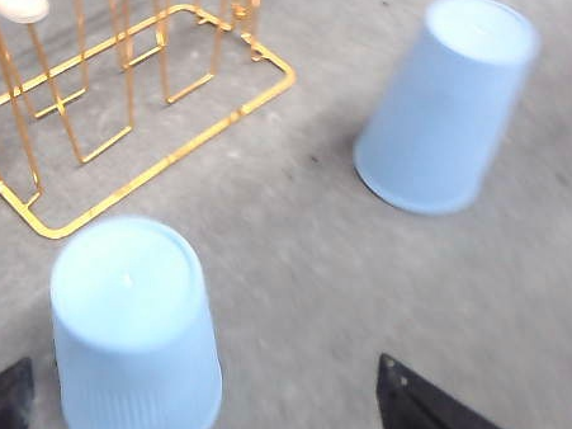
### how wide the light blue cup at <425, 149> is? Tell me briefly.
For the light blue cup at <425, 149>, the width is 7.1 cm.

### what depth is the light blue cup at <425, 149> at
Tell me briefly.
The light blue cup at <425, 149> lies at roughly 34.3 cm from the camera.

